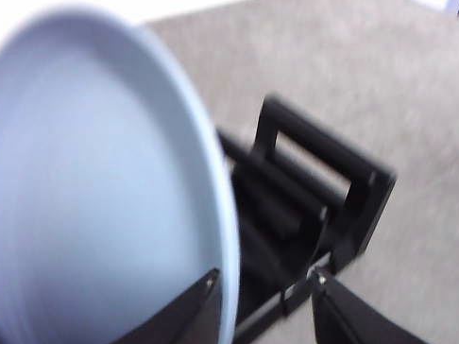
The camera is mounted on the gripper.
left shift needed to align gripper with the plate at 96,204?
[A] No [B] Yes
[B]

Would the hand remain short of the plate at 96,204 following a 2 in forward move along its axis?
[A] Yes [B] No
[A]

